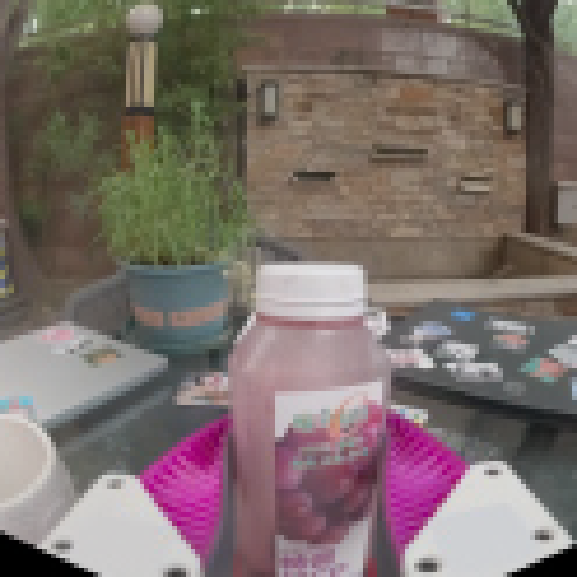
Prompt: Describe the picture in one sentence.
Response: A capped bottle with a fruit label stands near a bright magenta ridged object on an outdoor table with sticker-covered laptops, with a potted plant and a stone wall behind.

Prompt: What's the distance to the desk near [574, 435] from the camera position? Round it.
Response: 0.3 m

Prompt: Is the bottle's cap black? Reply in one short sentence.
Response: No, the bottle's cap is white.

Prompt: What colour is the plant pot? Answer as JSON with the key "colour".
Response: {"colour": "blue"}

